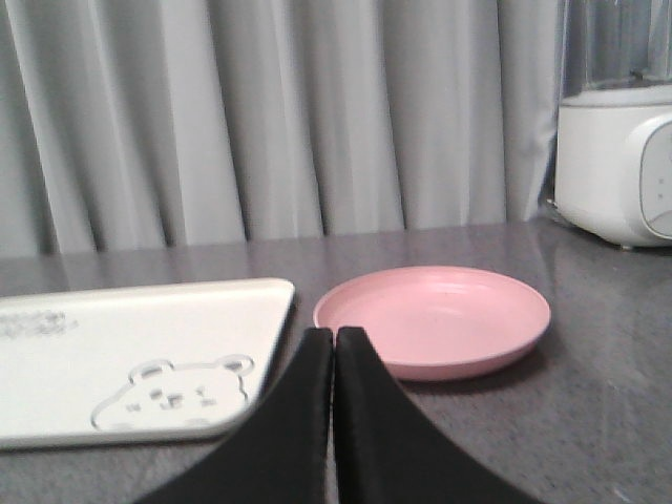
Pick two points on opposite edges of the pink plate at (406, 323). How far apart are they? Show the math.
Physical size ≈ 18.9 cm
Edge pixels: (314, 323), (549, 323)
Apparent size = 549 − 314 = 235 px
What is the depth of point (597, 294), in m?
0.515
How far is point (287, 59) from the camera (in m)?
0.750
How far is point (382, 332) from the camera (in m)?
0.465
